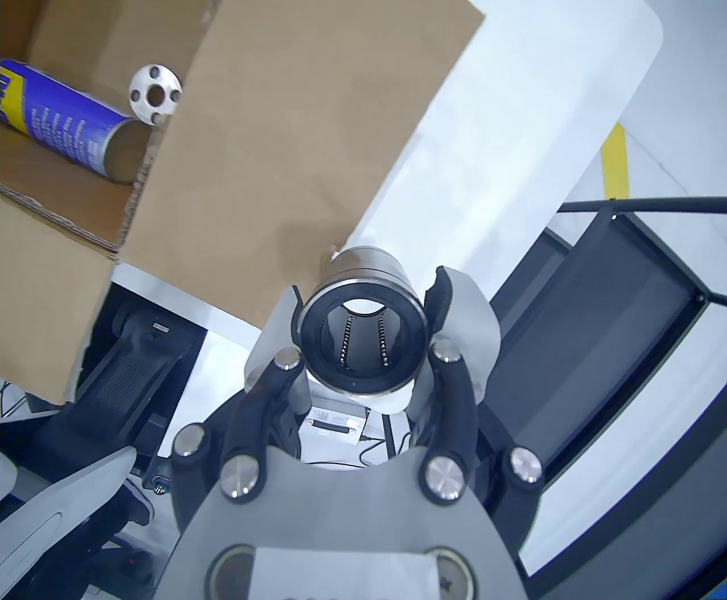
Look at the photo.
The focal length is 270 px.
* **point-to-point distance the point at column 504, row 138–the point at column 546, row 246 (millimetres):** 725
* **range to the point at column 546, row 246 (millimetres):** 843
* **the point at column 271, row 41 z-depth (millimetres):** 130
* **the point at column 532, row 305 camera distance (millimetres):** 561
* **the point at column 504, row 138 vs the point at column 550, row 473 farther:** point at column 550, row 473
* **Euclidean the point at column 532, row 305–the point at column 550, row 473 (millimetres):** 462
